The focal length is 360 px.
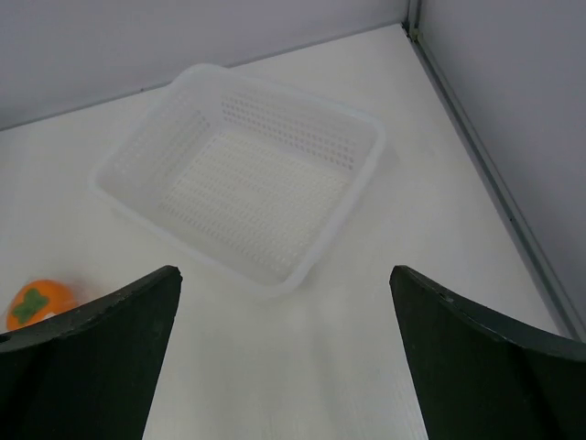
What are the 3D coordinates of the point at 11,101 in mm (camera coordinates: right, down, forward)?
(-571, -247, 719)

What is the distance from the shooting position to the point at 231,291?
19.14 inches

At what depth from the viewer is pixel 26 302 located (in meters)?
0.468

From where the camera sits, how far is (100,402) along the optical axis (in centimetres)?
8.7

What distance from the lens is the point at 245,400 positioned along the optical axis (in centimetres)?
42.0

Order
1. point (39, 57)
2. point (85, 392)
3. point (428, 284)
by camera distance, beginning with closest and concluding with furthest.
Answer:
1. point (85, 392)
2. point (428, 284)
3. point (39, 57)

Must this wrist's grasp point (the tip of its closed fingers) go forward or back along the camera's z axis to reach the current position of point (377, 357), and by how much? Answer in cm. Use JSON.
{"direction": "forward", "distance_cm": 26.7}

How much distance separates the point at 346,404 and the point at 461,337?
355mm

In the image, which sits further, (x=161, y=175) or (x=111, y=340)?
(x=161, y=175)

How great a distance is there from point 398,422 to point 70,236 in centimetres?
54.8

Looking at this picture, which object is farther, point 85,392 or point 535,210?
point 535,210

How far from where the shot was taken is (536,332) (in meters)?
0.083

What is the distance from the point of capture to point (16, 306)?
1.539ft

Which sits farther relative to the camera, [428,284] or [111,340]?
[428,284]

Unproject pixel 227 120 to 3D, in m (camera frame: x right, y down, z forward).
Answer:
(-0.112, -0.176, 0.614)

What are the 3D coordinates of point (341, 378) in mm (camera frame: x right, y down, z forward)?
(56, 179, 413)

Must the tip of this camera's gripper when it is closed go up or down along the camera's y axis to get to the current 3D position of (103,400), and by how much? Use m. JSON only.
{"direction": "down", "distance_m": 0.024}

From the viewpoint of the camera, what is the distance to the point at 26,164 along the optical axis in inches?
26.82

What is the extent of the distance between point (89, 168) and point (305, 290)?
46.4 centimetres

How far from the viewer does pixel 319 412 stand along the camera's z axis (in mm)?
400

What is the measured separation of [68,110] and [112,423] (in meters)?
0.828

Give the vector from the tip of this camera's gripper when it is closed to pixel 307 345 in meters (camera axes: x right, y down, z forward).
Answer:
(0.021, 0.128, 0.287)

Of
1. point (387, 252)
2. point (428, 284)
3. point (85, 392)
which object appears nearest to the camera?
point (85, 392)

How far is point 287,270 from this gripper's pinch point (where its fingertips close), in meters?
0.336

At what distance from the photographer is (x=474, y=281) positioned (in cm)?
43.5

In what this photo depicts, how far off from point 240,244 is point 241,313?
10.0 cm

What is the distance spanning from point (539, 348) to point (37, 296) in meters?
0.560
